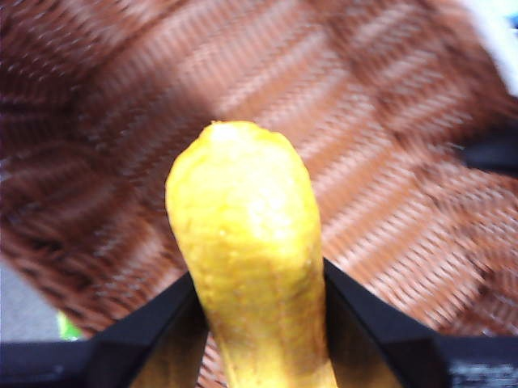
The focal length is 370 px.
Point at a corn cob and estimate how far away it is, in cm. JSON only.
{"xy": [244, 243], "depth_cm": 9.6}
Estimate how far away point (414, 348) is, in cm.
9.1
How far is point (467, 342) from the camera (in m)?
0.083
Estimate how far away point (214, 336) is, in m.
0.122
